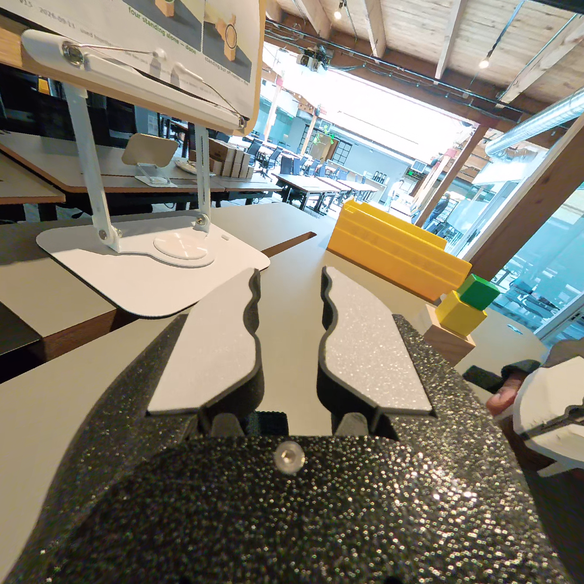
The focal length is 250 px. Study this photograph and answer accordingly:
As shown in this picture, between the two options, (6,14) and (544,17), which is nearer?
(6,14)

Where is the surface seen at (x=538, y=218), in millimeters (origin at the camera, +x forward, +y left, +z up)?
(1406, -1414, 420)

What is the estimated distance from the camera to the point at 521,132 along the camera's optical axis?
366.7cm

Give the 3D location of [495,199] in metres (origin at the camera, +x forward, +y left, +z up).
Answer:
(4.925, -4.087, 1.856)

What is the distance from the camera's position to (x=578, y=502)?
0.226 meters

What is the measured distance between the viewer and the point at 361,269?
0.526 m

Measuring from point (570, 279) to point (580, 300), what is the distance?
959 millimetres

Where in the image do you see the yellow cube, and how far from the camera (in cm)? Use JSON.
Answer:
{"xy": [458, 316], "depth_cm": 20.6}

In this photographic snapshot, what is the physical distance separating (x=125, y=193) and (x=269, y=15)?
6.011m

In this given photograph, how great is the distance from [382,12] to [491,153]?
3.239 meters

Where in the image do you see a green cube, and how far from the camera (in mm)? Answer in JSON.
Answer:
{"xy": [478, 292], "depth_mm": 201}

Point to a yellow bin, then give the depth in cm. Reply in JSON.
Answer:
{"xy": [395, 252], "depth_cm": 51.4}

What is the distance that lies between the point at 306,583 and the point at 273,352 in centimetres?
20.0

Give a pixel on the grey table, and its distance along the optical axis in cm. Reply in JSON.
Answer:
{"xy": [293, 240], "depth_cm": 52.5}

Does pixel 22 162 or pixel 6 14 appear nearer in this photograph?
pixel 6 14

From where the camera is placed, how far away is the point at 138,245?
28.1 centimetres

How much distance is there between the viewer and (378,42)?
4385 millimetres

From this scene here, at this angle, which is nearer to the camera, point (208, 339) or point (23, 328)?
point (208, 339)

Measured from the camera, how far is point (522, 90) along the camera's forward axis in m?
3.717

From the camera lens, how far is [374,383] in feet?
0.228

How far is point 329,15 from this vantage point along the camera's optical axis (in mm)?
4610
